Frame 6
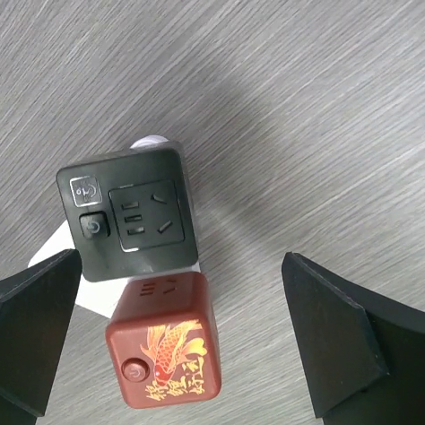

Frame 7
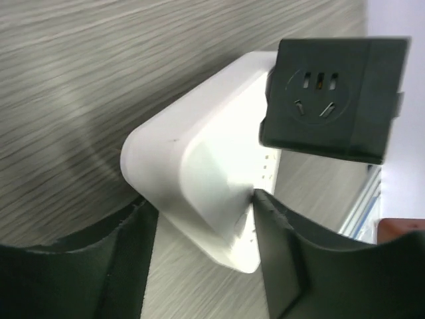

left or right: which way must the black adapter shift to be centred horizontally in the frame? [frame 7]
left
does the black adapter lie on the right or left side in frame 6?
left
